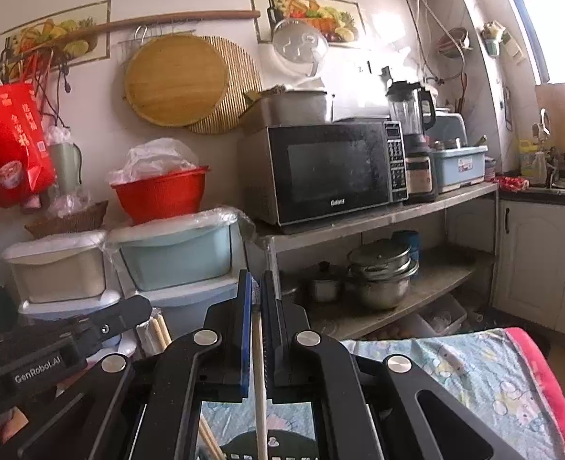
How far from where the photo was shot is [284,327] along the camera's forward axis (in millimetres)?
89

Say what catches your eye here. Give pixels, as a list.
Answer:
- pale chopstick (260, 395)

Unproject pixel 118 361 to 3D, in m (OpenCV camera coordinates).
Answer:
(-0.043, 0.037, 0.064)

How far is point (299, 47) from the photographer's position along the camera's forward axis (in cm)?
103.1

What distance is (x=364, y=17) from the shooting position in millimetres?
1172

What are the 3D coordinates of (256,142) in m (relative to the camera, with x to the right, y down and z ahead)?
(-0.070, -0.245, 0.798)

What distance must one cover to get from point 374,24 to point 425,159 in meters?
0.854

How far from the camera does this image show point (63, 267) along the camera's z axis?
60.5 cm

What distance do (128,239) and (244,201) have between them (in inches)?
18.32

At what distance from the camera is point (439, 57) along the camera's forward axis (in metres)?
1.337

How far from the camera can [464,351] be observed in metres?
0.480

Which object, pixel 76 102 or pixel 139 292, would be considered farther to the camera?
pixel 76 102

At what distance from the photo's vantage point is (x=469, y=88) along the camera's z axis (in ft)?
4.331

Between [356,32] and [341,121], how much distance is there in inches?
30.09

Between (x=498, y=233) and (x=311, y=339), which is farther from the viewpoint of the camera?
(x=498, y=233)

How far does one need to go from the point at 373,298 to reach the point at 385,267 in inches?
4.73

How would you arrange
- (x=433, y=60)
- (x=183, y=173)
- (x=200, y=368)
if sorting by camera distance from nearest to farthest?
(x=200, y=368)
(x=183, y=173)
(x=433, y=60)

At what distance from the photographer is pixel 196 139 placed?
98.3cm
